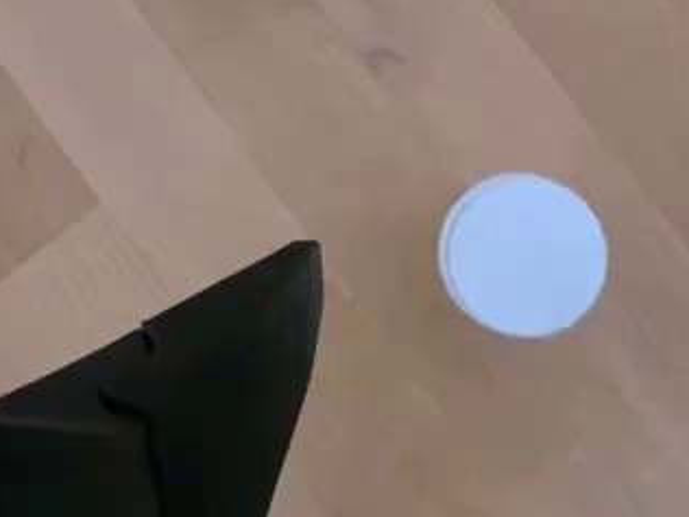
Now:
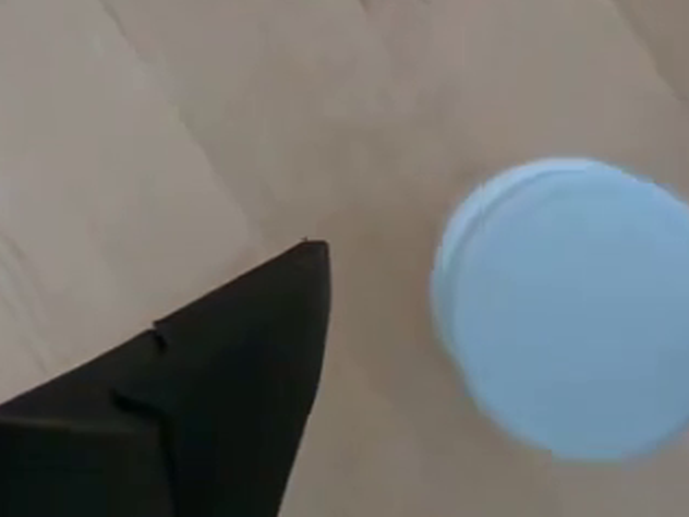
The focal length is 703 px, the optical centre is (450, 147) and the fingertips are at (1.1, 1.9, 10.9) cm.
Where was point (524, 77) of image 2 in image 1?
[487, 119]
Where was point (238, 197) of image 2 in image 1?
[295, 213]
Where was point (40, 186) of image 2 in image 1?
[157, 210]
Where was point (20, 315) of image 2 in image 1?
[147, 299]
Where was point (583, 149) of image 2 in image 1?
[531, 167]
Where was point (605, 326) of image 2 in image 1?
[528, 262]
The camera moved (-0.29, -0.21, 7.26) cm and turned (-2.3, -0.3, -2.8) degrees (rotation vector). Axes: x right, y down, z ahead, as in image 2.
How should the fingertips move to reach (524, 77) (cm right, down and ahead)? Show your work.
Match in image 1: (487, 119)
Lens distortion: small
With the camera's turn undone = (487, 119) rotated by (2.3, 0.3, 2.8) degrees = (493, 93)
Disparity in x = 493 − 524 = -31 px
Pixels from centre = 493 − 450 = 43 px
Depth = (focal length × move right − pixels from centre × move ahead) / disparity = (703 × (-0.29) − 43 × 7.26) / (-31) = (-203.87 − 312.18) / (-31) = -516.05 / (-31) = 16.6 cm
Right of the camera = (x − centre x) × depth / focal length = (524 − 450) × 16.6 / 703 = 1.7 cm
Down from the camera = (y − centre y) × depth / focal length = (77 − 147) × 16.6 / 703 = -1.7 cm
Offset = (right, down, depth) − fingertips = (1.7, -1.7, 16.6) − (1.1, 1.9, 10.9) = (0.6, -3.6, 5.7) cm
Between the fingers? no
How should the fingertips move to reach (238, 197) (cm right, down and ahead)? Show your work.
Match in image 1: (295, 213)
Lens distortion: small
With the camera's turn undone = (295, 213) rotated by (2.3, 0.3, 2.8) degrees = (297, 177)
Disparity in x = 297 − 238 = 59 px
Pixels from centre = 297 − 450 = -153 px
Depth = (focal length × move right − pixels from centre × move ahead) / disparity = (703 × (-0.29) − (-153) × 7.26) / 59 = (-203.87 − (-1110.78)) / 59 = 906.91 / 59 = 15.4 cm
Right of the camera = (x − centre x) × depth / focal length = (238 − 450) × 15.4 / 703 = -4.6 cm
Down from the camera = (y − centre y) × depth / focal length = (197 − 147) × 15.4 / 703 = 1.1 cm
Offset = (right, down, depth) − fingertips = (-4.6, 1.1, 15.4) − (1.1, 1.9, 10.9) = (-5.7, -0.8, 4.5) cm
Between the fingers? no
